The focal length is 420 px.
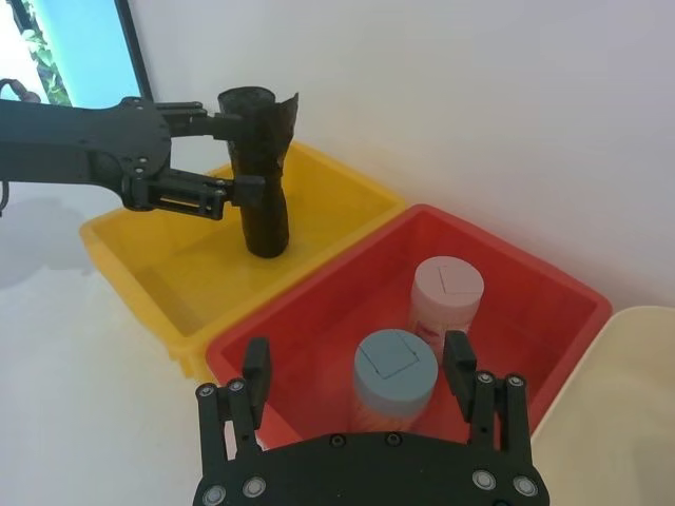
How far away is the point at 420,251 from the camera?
38.3 cm

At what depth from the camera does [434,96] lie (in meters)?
0.349

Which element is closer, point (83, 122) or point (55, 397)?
point (83, 122)

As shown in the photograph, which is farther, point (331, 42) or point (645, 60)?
point (331, 42)

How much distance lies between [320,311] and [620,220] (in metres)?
0.222

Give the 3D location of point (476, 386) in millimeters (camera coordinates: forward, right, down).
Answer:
(144, 49, 46)

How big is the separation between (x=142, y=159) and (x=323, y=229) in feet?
0.814

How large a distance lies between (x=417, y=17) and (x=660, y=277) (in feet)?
0.856

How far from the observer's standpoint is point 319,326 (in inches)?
12.99

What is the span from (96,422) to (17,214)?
0.322 m

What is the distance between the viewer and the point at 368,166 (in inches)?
17.65

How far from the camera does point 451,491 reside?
9.8 cm

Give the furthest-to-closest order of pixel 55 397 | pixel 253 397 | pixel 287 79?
1. pixel 287 79
2. pixel 55 397
3. pixel 253 397

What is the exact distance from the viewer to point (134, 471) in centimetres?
27.5

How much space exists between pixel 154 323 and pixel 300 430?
12.5cm

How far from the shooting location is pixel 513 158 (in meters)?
0.323

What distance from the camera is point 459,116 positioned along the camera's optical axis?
1.115ft

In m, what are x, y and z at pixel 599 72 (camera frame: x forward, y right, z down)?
(0.249, 0.160, -0.110)

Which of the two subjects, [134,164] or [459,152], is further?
[459,152]

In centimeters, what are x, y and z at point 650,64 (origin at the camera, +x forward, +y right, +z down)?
(23.0, 17.6, -10.5)

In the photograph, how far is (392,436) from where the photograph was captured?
0.113 metres

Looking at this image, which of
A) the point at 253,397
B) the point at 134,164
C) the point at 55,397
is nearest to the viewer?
the point at 253,397

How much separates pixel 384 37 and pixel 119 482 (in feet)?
1.292
